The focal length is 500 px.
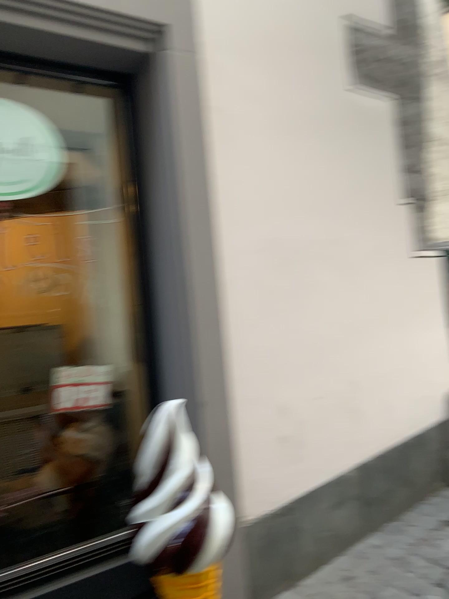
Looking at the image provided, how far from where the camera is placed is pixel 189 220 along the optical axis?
1853 millimetres

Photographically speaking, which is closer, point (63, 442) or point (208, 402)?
point (208, 402)

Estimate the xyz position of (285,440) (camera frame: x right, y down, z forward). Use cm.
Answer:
(26, 61, 207)

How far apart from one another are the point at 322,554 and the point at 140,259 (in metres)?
1.46

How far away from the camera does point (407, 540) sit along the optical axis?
7.09 ft

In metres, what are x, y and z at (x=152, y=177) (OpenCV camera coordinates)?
(-0.27, -0.43, 1.88)

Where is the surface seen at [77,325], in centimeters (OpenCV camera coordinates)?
(-124, 27, 421)

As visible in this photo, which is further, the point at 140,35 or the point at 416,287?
the point at 416,287

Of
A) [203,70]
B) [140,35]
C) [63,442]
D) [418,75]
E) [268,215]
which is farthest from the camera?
[63,442]

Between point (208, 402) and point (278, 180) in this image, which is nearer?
point (208, 402)

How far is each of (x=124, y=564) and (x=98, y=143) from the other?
6.67ft

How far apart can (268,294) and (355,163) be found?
0.87 meters

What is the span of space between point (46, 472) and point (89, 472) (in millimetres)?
239

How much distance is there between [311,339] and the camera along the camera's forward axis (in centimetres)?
219

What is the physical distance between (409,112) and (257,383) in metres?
1.76

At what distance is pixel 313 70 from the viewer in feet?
7.52

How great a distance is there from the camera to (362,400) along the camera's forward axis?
2.35 meters

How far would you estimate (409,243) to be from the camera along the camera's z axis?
2682 millimetres

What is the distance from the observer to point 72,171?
3.68 metres

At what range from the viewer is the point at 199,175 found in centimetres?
190

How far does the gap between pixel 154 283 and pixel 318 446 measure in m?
1.02

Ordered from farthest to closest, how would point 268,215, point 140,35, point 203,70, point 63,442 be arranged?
1. point 63,442
2. point 268,215
3. point 203,70
4. point 140,35

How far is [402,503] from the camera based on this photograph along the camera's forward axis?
2443 millimetres
